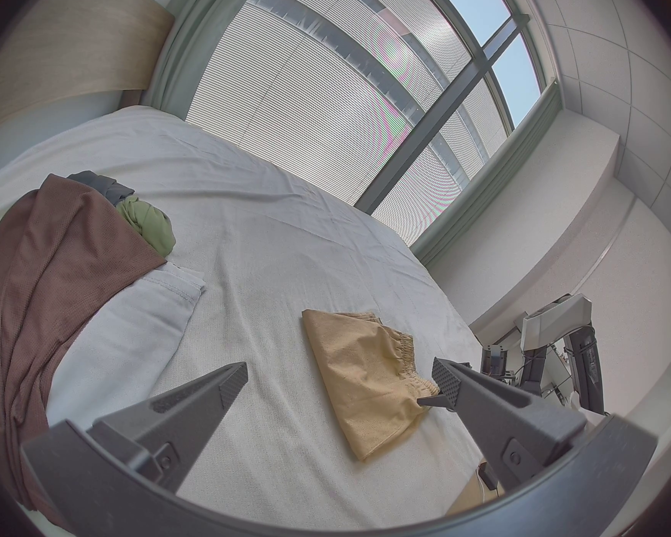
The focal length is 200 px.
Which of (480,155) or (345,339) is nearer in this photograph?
(345,339)

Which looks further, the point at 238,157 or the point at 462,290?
the point at 462,290

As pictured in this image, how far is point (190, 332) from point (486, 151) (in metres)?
2.280

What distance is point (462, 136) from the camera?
1245 mm

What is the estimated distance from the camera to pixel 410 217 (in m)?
1.683

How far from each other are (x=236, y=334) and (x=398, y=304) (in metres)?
0.512

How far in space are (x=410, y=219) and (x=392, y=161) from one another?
55.2 centimetres

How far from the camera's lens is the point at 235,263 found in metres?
0.347

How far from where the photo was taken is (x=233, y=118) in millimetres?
856

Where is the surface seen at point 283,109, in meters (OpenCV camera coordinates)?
(-0.298, -0.904, 0.916)

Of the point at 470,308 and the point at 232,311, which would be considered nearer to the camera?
the point at 232,311

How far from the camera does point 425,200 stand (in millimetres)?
1605

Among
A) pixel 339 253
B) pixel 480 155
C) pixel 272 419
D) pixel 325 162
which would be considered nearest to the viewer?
pixel 272 419

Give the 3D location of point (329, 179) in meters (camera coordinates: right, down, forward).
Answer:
(-0.042, -0.626, 1.332)

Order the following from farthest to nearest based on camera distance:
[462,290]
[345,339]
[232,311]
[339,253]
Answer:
[462,290], [339,253], [345,339], [232,311]

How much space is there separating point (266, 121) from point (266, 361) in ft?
3.992

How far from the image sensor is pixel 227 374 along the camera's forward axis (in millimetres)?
75

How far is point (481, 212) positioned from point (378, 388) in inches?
86.78

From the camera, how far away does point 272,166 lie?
3.104 feet

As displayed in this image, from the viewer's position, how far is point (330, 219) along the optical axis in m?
0.854

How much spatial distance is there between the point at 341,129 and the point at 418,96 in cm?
63.6

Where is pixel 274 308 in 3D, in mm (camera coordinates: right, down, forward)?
(-107, 70, 336)

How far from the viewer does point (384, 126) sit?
3.834ft
